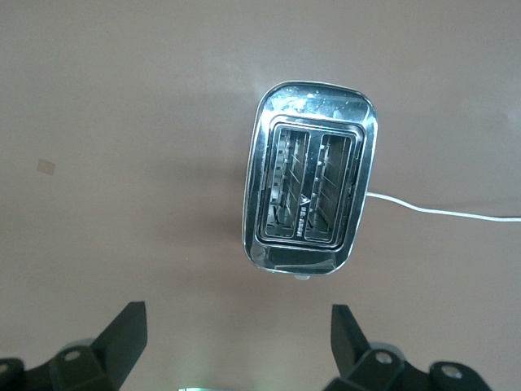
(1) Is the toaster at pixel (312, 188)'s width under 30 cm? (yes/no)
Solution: yes
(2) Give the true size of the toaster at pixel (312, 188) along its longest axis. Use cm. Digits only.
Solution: 25.5
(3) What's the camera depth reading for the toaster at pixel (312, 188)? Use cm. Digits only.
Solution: 40.4
